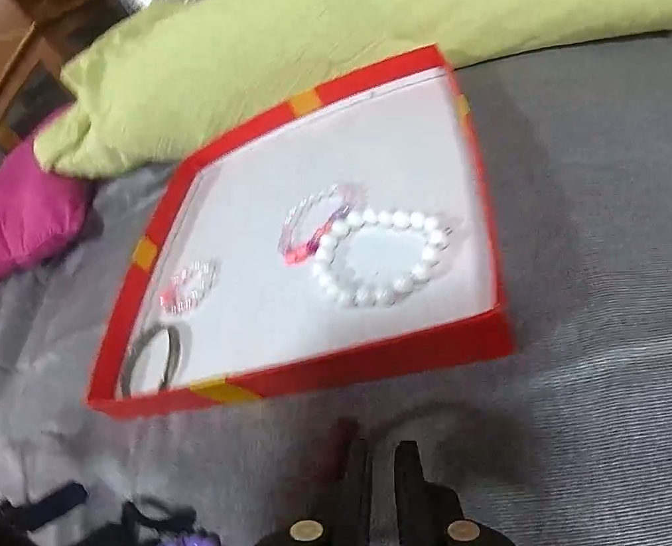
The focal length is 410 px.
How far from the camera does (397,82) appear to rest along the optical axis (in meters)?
0.315

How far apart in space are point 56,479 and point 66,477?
23 mm

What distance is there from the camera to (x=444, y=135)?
0.241m

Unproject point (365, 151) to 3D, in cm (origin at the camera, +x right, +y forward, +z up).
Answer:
(1.8, 27.1, 8.4)

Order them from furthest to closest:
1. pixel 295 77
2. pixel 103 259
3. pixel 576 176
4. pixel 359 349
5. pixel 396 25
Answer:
pixel 103 259
pixel 295 77
pixel 396 25
pixel 576 176
pixel 359 349

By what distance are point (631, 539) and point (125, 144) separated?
54.2 cm

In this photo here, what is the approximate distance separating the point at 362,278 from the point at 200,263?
0.484ft

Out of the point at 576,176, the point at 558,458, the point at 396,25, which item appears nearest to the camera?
the point at 558,458

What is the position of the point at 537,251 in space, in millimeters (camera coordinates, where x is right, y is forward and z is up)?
(87, 163, 12)

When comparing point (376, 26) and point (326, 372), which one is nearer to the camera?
point (326, 372)

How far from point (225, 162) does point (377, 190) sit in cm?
21.6

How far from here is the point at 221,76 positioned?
36.6 centimetres

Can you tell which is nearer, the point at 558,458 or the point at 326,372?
the point at 558,458

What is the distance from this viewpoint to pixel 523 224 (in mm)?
176

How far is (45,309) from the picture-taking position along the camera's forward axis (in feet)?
1.777

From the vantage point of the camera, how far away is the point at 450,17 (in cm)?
28.5

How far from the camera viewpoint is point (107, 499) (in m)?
0.206

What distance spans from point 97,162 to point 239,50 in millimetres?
269

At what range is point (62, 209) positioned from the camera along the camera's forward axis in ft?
1.706

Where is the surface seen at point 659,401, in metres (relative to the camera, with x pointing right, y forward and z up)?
(0.109, 0.101, -0.039)

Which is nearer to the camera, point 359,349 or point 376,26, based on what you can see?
point 359,349

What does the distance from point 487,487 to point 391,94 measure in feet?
0.970

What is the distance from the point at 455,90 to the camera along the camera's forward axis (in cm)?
22.0
